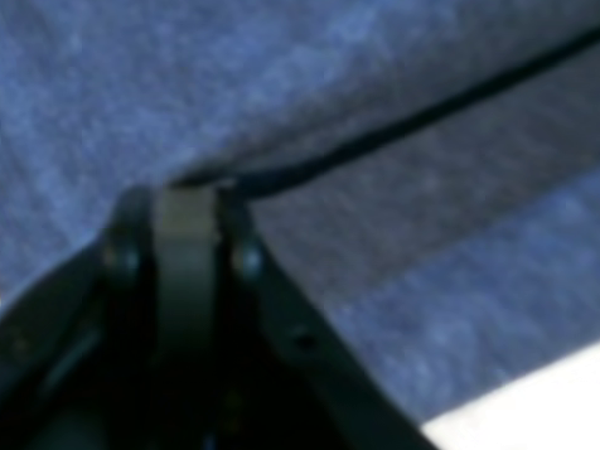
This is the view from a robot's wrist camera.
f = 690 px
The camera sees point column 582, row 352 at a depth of 125 millimetres.
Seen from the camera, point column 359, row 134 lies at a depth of 137 millimetres.
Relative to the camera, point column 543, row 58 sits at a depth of 140 millimetres.
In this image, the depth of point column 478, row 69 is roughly 139 millimetres.
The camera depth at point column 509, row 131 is 134 millimetres.
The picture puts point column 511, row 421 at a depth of 124 millimetres.
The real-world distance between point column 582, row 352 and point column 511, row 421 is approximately 17 millimetres.
